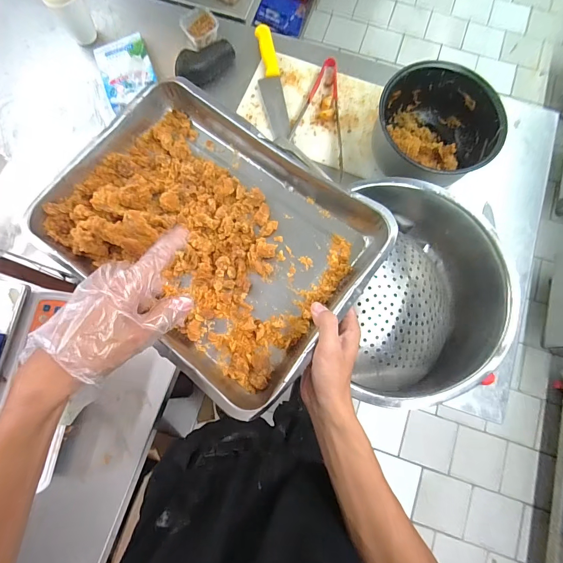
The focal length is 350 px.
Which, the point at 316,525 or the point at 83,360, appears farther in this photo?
the point at 316,525

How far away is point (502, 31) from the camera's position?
2147 millimetres

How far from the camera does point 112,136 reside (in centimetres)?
45.6

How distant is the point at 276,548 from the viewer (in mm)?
285

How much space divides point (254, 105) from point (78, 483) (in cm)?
83.1

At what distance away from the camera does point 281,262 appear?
0.44 meters

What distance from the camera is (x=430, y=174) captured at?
0.65 m

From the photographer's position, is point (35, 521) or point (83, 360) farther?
point (35, 521)

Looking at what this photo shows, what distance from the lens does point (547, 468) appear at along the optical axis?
1.28 meters

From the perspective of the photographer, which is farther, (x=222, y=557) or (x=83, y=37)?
(x=83, y=37)

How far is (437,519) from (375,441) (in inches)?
13.52

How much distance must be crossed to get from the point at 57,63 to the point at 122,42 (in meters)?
0.20

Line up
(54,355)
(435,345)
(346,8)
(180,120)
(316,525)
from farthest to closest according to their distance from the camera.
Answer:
1. (346,8)
2. (435,345)
3. (180,120)
4. (316,525)
5. (54,355)

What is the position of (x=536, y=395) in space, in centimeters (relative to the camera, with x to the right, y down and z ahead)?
(105.8, 47.1, 143.7)

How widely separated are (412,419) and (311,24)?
2138mm

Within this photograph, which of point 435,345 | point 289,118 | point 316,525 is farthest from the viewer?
point 289,118

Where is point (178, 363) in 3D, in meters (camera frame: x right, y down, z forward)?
(-0.111, 0.088, 0.374)

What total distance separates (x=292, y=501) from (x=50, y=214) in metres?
0.44

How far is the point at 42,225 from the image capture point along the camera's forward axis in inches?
17.05

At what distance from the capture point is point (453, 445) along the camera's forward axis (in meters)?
1.39

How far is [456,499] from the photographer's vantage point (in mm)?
1351

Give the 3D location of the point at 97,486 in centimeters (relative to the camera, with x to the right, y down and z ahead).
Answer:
(-32.2, 36.0, 60.8)

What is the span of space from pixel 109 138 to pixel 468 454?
63.00 inches
